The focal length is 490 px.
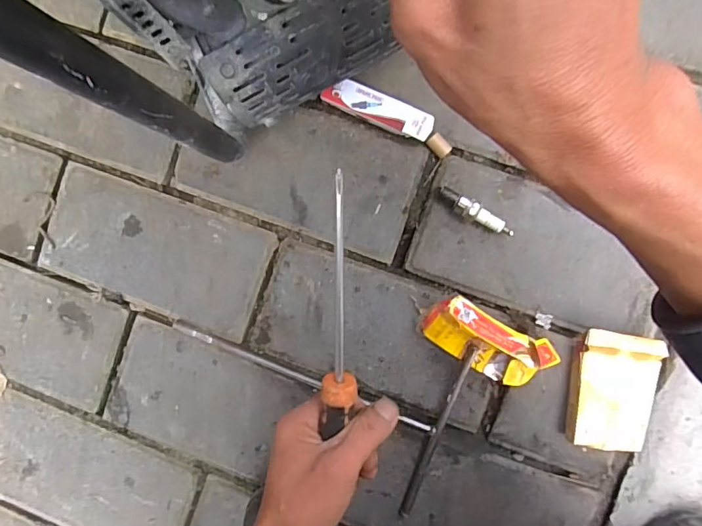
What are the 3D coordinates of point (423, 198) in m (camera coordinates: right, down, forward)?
(0.070, -0.062, 0.469)

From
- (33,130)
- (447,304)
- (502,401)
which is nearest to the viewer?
(447,304)

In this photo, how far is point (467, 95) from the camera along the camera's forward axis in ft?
0.542

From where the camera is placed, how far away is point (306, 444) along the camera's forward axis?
1.109 ft

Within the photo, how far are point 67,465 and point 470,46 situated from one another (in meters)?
0.576

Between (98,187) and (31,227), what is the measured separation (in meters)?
0.087

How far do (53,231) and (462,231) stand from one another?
1.391 ft

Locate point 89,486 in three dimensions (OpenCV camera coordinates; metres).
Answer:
(-0.275, 0.236, 0.514)

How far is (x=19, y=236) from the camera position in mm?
517

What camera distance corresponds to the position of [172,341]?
19.53 inches

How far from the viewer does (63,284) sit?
51.6cm

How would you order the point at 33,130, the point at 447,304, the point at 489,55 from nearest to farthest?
the point at 489,55 < the point at 447,304 < the point at 33,130

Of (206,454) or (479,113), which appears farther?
(206,454)

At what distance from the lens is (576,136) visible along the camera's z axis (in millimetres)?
161

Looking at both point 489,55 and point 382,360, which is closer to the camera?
point 489,55

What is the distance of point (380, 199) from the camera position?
1.536 ft

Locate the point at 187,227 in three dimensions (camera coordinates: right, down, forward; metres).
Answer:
(-0.165, -0.036, 0.494)

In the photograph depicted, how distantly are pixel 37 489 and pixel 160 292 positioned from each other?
25.9cm

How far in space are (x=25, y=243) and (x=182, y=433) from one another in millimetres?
261

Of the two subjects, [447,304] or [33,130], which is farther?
[33,130]

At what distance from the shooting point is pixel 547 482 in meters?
0.460

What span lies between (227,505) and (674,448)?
432 mm

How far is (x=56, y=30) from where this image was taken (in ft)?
0.646
